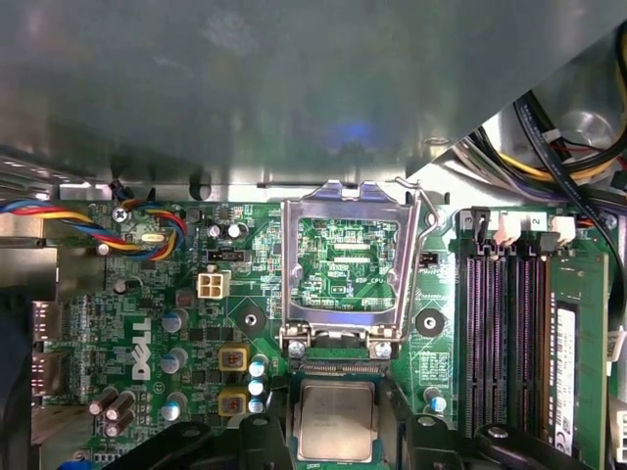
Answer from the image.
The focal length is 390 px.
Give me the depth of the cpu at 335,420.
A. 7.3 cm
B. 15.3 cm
B. 15.3 cm
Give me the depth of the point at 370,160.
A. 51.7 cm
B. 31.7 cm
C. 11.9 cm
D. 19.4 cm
C. 11.9 cm
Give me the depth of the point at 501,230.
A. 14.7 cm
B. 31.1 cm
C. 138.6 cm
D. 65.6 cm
A. 14.7 cm
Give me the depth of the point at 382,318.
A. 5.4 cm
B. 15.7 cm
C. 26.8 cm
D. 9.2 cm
B. 15.7 cm
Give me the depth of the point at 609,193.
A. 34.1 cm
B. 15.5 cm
B. 15.5 cm
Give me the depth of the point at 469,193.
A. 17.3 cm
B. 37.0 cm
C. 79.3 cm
A. 17.3 cm
